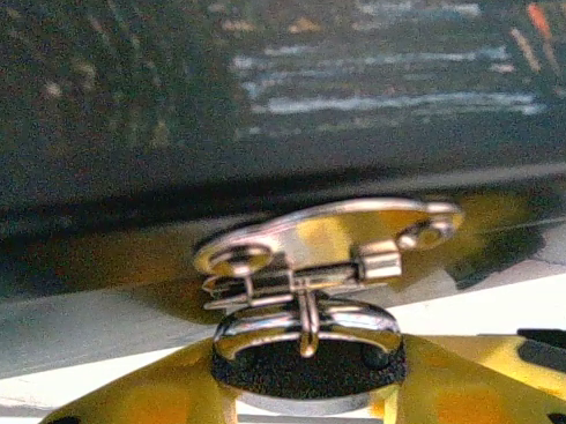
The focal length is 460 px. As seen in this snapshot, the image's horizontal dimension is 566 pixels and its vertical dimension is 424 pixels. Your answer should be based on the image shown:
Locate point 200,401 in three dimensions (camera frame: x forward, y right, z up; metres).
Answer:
(0.069, -0.012, -0.028)

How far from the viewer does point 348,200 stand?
47 mm

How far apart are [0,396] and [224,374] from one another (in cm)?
27.9

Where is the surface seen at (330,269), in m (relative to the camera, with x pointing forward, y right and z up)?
(0.060, 0.006, -0.008)

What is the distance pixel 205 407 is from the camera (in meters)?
0.067

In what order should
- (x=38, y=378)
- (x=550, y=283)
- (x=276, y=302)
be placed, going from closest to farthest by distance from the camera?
(x=276, y=302) → (x=38, y=378) → (x=550, y=283)

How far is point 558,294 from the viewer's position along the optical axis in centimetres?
48.5

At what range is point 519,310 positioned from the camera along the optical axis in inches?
18.50

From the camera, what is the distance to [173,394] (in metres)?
0.072

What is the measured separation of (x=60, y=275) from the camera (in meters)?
0.052

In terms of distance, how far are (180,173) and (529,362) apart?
0.108m

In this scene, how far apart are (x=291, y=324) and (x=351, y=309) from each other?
0.035 ft

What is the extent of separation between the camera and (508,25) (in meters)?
0.050

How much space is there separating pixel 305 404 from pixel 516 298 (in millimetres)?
458

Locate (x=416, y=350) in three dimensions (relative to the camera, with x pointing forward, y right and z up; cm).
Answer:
(8.2, 2.4, -2.5)

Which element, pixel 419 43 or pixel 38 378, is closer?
pixel 419 43

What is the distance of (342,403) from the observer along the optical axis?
0.237ft

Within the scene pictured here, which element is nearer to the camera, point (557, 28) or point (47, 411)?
point (557, 28)

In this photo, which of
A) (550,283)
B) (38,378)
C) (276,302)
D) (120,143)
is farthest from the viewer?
(550,283)

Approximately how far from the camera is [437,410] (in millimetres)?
66

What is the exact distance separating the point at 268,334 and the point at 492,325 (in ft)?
1.529

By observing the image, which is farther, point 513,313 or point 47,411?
point 513,313
